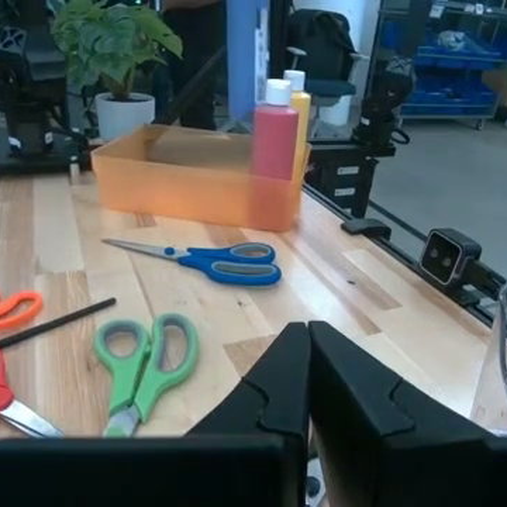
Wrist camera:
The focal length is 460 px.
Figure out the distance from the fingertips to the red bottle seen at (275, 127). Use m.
Around 0.413 m.
